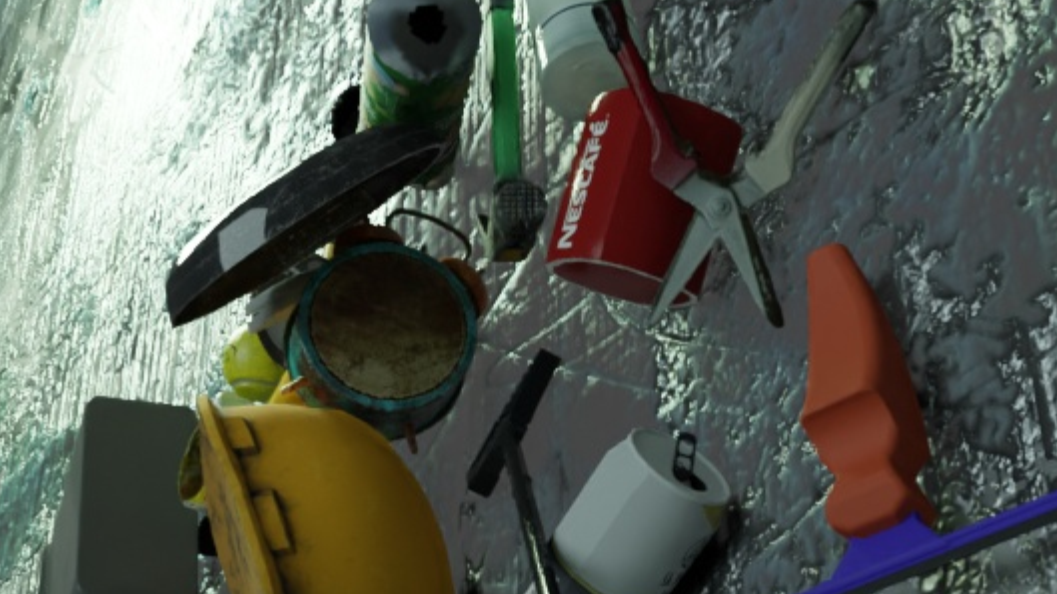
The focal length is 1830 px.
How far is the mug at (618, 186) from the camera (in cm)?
100.5
